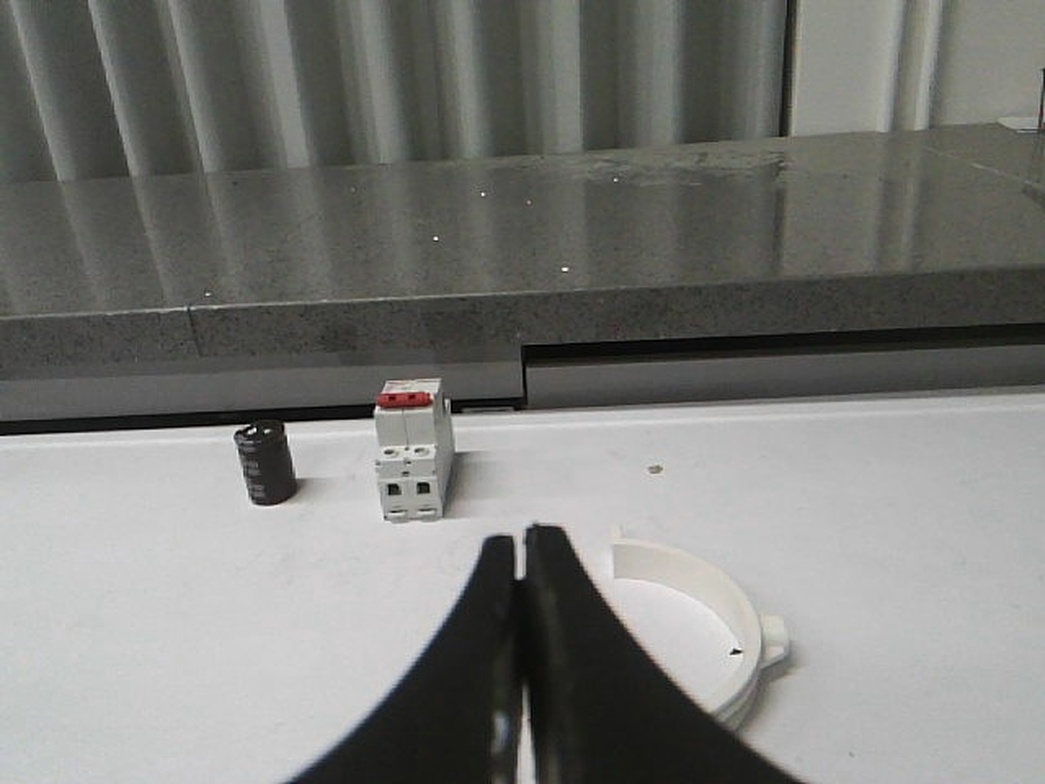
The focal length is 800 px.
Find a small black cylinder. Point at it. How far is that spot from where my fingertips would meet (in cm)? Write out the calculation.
Where the fingertips would meet: at (537, 593), depth ≈ 11.7 cm
Small black cylinder: at (263, 448), depth ≈ 48.7 cm
Forward = object depth − fingertip depth = 48.7 − 11.7 = 37.0 cm
Right of the fingertips ≈ -15.6 cm
Down from the fingertips ≈ 1.3 cm
Straight-line distance = √(forward² + right² + down²) = √(37.0² + (-15.6)² + 1.3²) = 40.2 cm
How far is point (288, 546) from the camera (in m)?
0.46
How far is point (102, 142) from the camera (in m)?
1.16
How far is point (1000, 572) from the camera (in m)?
0.40
